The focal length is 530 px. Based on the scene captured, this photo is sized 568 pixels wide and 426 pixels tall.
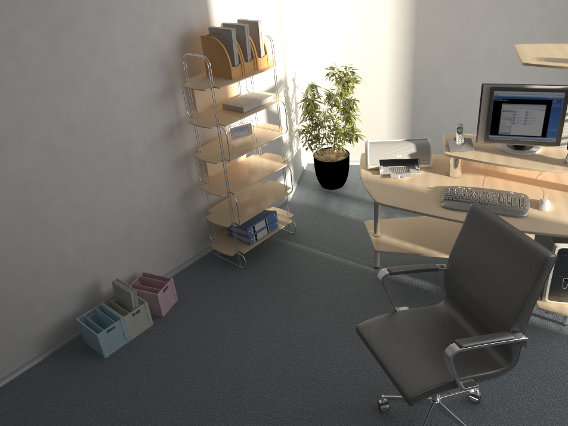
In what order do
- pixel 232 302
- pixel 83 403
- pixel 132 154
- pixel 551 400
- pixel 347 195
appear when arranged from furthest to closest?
pixel 347 195 > pixel 232 302 > pixel 132 154 > pixel 83 403 > pixel 551 400

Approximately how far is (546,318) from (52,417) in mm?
2933

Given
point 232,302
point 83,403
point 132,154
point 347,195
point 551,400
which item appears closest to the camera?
point 551,400

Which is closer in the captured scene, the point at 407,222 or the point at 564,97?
the point at 564,97

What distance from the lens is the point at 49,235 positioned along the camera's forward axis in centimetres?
313

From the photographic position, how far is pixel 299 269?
3874 mm

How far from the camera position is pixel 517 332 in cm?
222

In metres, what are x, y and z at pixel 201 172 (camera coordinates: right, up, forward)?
(-0.61, 0.30, 3.91)

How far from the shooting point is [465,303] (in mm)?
2505

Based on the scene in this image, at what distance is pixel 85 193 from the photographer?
10.6 feet

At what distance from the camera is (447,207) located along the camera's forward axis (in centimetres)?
304

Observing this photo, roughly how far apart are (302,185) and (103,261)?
2.14 meters

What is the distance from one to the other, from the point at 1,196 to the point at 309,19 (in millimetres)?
3035

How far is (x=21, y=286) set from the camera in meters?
3.08

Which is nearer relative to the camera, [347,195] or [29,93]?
[29,93]

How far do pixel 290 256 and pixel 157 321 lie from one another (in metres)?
1.10

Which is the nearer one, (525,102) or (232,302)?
(525,102)

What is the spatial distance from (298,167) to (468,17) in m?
1.98

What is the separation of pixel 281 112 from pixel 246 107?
0.94 m

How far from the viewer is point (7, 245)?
2953 mm

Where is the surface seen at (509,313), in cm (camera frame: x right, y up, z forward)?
(95, -42, 223)

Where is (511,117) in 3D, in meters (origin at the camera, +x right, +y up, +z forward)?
(1.35, 0.57, 3.14)

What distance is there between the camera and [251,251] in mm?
4133
